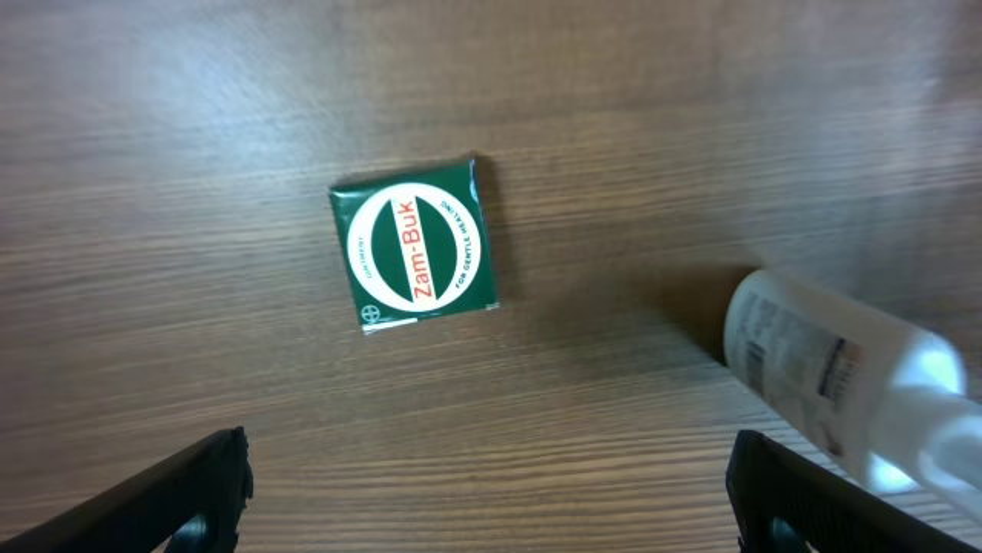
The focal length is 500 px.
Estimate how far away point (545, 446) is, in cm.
27.4
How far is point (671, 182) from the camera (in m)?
0.238
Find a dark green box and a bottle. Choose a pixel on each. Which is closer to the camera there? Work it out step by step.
Dark green box: at (407, 214), depth ≈ 20.8 cm
Bottle: at (853, 374), depth ≈ 17.2 cm
Depths: 17.2 < 20.8
Answer: bottle
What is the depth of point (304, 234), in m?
0.237
